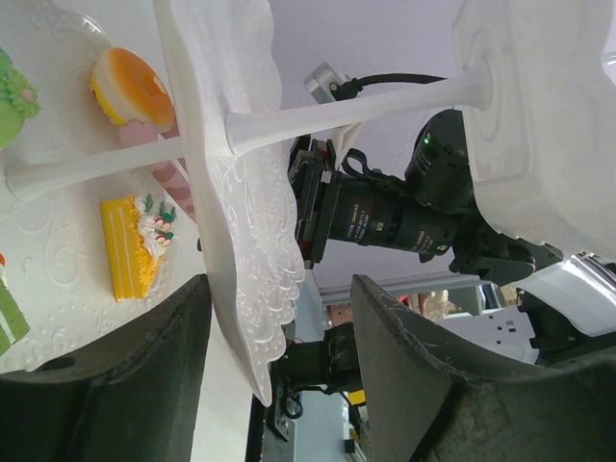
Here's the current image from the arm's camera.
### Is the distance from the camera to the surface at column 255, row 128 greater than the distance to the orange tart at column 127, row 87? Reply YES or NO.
NO.

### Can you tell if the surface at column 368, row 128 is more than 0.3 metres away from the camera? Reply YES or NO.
YES.

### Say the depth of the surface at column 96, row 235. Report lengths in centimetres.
About 28.1 centimetres.

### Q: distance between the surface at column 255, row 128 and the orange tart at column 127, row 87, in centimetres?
About 19.5 centimetres.

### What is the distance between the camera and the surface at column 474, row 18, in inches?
About 7.5 inches.

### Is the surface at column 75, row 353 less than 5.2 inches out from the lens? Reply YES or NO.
YES.

